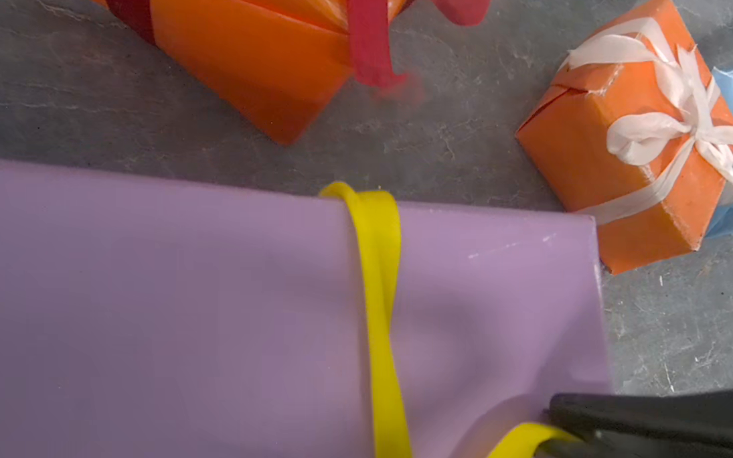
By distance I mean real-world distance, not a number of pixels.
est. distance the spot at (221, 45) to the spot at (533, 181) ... 21.8 cm
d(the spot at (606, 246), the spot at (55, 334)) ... 32.0 cm
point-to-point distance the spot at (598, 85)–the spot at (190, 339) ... 25.4 cm
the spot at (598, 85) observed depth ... 25.3 cm
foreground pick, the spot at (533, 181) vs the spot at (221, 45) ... The spot at (221, 45)
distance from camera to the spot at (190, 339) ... 10.2 cm
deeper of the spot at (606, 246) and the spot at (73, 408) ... The spot at (606, 246)
